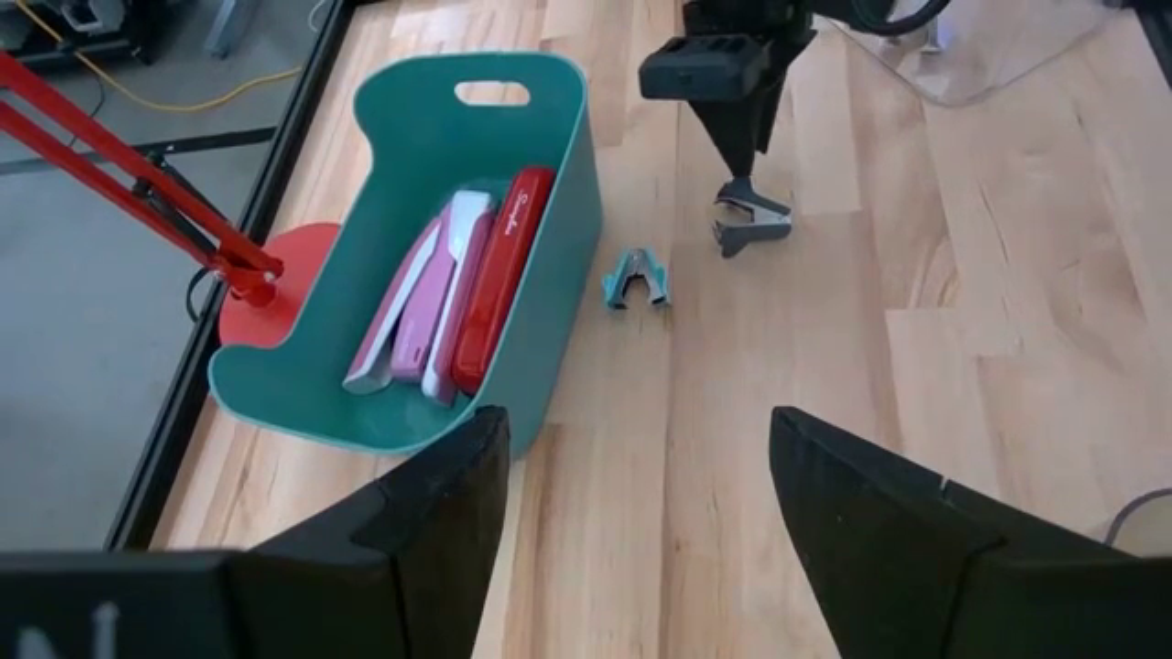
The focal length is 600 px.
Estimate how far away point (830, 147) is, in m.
0.45
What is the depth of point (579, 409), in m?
0.40
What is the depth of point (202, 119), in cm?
223.4
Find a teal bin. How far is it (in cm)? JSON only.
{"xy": [449, 145], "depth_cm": 47.2}
